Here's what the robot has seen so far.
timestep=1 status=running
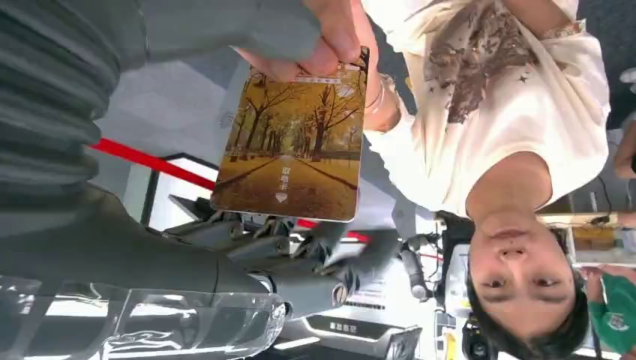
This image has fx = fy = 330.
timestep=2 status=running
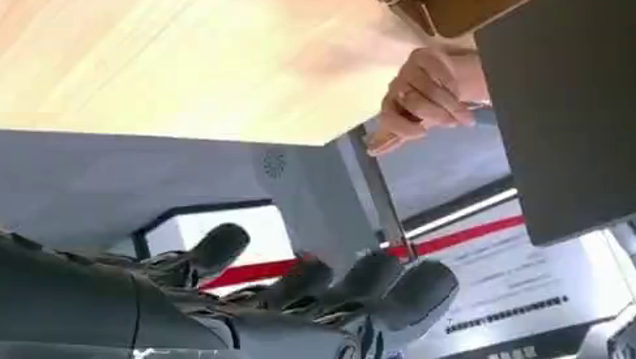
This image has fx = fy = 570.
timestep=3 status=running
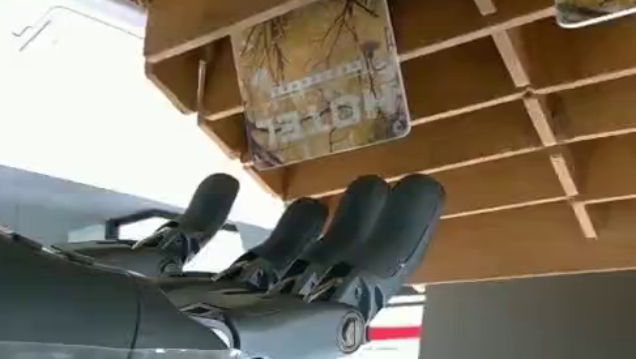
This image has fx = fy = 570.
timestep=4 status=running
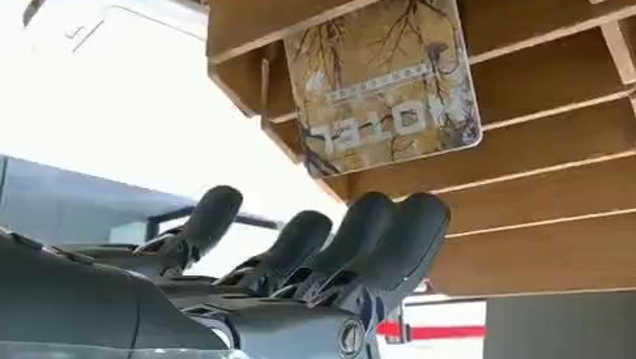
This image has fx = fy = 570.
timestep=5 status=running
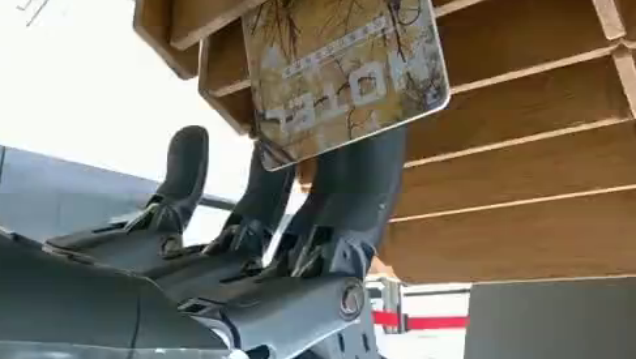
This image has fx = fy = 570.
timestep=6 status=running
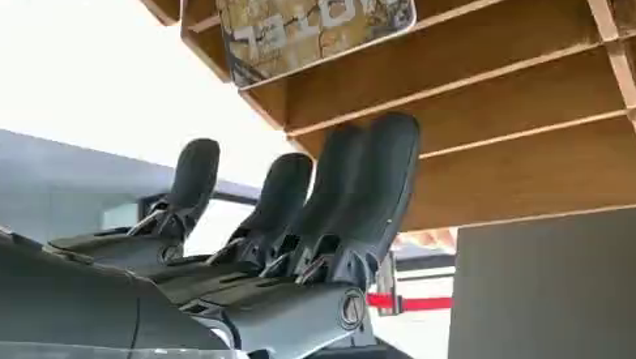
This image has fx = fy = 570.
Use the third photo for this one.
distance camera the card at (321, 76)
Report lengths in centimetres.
approx. 16 cm

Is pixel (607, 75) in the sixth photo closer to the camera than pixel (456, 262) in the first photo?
yes

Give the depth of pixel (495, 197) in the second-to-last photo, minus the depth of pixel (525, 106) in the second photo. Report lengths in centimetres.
-15 cm

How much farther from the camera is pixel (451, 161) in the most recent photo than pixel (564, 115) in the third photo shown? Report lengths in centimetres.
4 cm

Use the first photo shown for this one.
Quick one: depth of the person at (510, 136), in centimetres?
approx. 67 cm

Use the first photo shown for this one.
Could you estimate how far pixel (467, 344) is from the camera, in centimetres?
approx. 169 cm

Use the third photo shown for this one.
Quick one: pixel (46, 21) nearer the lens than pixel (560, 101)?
no

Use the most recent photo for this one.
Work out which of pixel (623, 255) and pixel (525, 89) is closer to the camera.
pixel (525, 89)

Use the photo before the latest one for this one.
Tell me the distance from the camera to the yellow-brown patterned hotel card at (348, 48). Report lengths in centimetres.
approx. 12 cm

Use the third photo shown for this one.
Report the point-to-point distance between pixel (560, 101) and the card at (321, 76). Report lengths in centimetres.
approx. 7 cm

